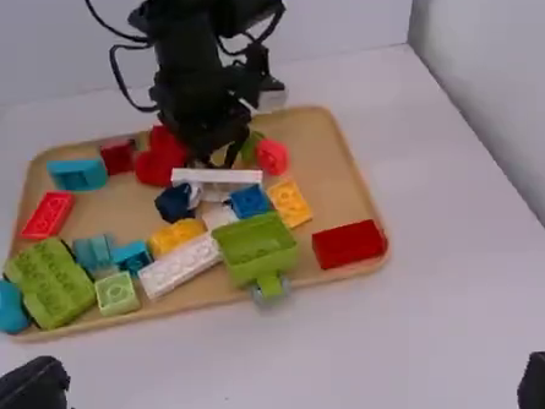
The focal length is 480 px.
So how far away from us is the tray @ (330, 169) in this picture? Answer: Close to 22.2 in.
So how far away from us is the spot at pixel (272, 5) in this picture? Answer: Close to 17.9 in.
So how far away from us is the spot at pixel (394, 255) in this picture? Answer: Close to 18.9 in.
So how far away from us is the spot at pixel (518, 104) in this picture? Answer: Close to 21.1 in.
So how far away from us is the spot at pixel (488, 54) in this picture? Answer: Close to 22.7 in.
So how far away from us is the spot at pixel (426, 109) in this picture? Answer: Close to 25.0 in.
